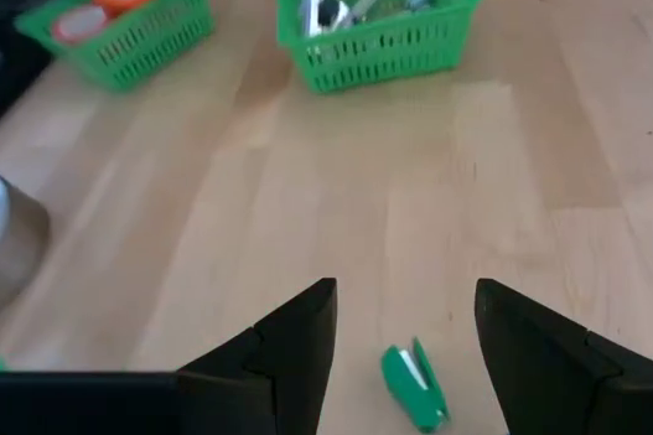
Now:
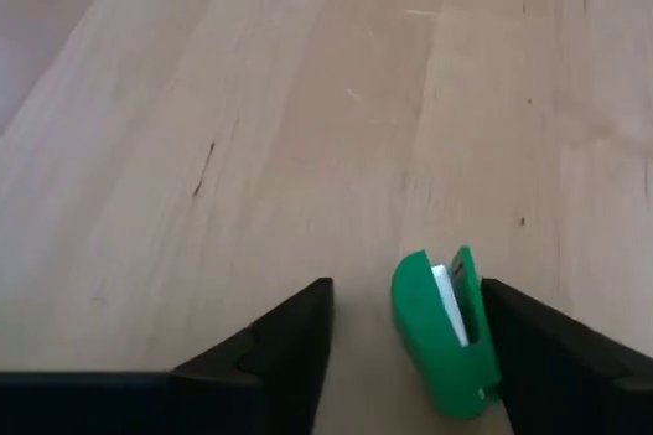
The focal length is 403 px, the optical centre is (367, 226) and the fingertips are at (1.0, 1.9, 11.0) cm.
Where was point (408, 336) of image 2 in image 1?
[395, 392]
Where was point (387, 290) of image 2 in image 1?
[379, 372]
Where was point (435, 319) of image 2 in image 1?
[406, 378]
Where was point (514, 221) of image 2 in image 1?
[445, 317]
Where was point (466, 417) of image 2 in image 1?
[430, 425]
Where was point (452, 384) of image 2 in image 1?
[421, 410]
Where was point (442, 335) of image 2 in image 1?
[412, 386]
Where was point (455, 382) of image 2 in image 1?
[423, 408]
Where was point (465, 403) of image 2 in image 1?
[430, 418]
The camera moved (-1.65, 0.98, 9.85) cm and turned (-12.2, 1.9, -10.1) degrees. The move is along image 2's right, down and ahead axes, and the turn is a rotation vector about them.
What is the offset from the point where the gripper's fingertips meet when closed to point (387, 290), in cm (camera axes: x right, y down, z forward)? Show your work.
Same point in image 1: (379, 372)
Lens distortion: small
With the camera's turn undone = (379, 372) rotated by (12.2, -1.9, 10.1) degrees = (348, 280)
Parallax in x = 348 - 387 = -39 px
Pixels from centre = 348 - 367 = -19 px
Depth = (focal length × move right - pixels from centre × move ahead) / parallax = (403 × (-1.65) - (-19) × 9.85) / (-39) = (-664.95 - (-187.15)) / (-39) = -477.8 / (-39) = 12.3 cm
Right of the camera = (x - centre x) × depth / focal length = (387 - 367) × 12.3 / 403 = 0.6 cm
Down from the camera = (y - centre y) × depth / focal length = (290 - 226) × 12.3 / 403 = 2.0 cm
Offset = (right, down, depth) - fingertips = (0.6, 2.0, 12.3) - (1.0, 1.9, 11.0) = (-0.4, 0.1, 1.3) cm
If I closed now, would that point be between the fingertips? maybe
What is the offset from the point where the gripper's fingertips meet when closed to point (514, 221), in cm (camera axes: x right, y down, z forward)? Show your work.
Same point in image 1: (445, 317)
Lens distortion: small
With the camera's turn undone = (445, 317) rotated by (12.2, -1.9, 10.1) degrees = (420, 240)
Parallax in x = 420 - 514 = -94 px
Pixels from centre = 420 - 367 = 53 px
Depth = (focal length × move right - pixels from centre × move ahead) / parallax = (403 × (-1.65) - 53 × 9.85) / (-94) = (-664.95 - 522.05) / (-94) = -1187 / (-94) = 12.6 cm
Right of the camera = (x - centre x) × depth / focal length = (514 - 367) × 12.6 / 403 = 4.6 cm
Down from the camera = (y - centre y) × depth / focal length = (221 - 226) × 12.6 / 403 = -0.2 cm
Offset = (right, down, depth) - fingertips = (4.6, -0.2, 12.6) - (1.0, 1.9, 11.0) = (3.6, -2.1, 1.6) cm
If I closed now, would that point be between the fingertips? no
